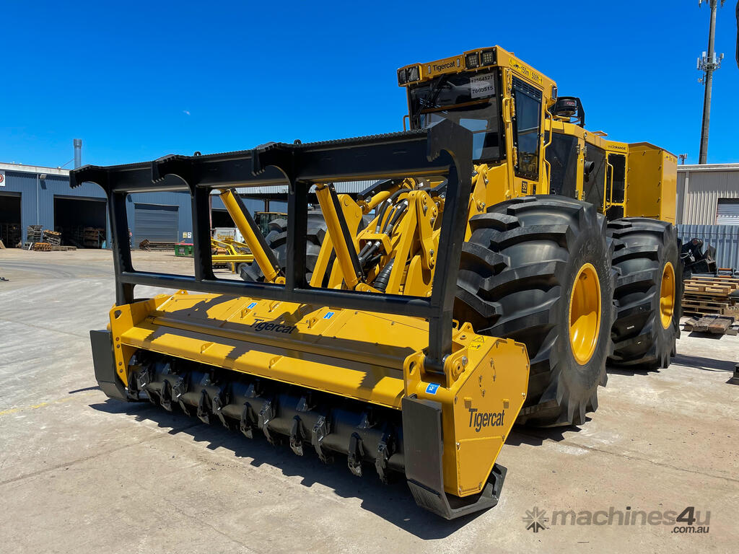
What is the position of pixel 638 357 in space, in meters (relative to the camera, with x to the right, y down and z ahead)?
(2.71, 0.81, 5.68)

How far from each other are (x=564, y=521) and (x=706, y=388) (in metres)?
3.32

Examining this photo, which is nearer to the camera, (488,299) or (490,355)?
(490,355)

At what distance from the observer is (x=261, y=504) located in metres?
3.00

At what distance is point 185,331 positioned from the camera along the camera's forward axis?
13.2ft

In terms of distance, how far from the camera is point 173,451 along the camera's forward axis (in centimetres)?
371

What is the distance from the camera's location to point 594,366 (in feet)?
12.9

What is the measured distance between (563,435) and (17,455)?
12.1 feet

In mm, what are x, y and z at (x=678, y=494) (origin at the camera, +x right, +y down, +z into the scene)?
(1714, 1206, 3121)

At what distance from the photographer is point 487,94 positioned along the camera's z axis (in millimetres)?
4594

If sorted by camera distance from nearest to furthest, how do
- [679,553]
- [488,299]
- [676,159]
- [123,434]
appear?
[679,553] → [488,299] → [123,434] → [676,159]

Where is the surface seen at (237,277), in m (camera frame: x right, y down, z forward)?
(-4.46, 0.01, 18.97)

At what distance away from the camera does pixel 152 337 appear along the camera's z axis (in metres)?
4.05

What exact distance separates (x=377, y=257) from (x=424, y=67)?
2.00 meters

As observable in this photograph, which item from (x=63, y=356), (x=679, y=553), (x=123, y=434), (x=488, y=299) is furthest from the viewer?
(x=63, y=356)

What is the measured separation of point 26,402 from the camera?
4.84m

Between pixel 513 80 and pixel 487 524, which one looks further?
pixel 513 80

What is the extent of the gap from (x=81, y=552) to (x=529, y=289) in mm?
2637

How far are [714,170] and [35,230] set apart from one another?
3626 centimetres

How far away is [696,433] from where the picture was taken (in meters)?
4.08

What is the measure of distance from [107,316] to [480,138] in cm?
758

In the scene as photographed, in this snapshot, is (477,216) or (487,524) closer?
(487,524)

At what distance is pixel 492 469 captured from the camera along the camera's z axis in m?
3.00
